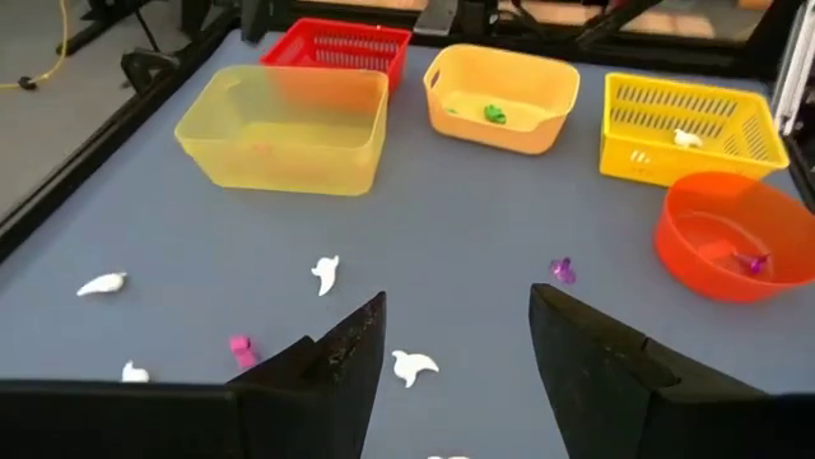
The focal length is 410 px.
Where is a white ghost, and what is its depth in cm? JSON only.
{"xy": [411, 364], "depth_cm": 29.6}
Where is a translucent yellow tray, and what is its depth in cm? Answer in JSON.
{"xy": [282, 126], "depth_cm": 47.6}
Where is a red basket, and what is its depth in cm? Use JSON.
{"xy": [321, 43], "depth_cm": 54.0}
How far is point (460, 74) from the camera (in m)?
0.489
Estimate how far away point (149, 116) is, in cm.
49.4
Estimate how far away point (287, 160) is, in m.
0.374
